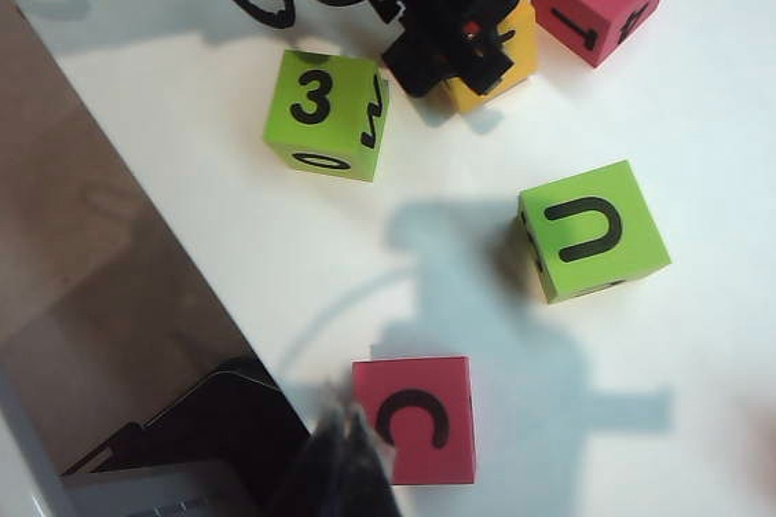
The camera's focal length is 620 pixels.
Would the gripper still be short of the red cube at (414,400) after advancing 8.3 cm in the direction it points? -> yes
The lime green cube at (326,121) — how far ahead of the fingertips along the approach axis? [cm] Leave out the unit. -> 22.1
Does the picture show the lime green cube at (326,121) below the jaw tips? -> no
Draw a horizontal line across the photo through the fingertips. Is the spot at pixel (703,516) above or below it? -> below
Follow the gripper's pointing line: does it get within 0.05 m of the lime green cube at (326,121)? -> no
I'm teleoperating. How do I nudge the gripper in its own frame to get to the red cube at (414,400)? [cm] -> 1.2 to the right, 14.1 down, 12.1 forward
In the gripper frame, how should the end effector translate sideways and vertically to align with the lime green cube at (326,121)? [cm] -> 3.4 to the left, 5.5 down
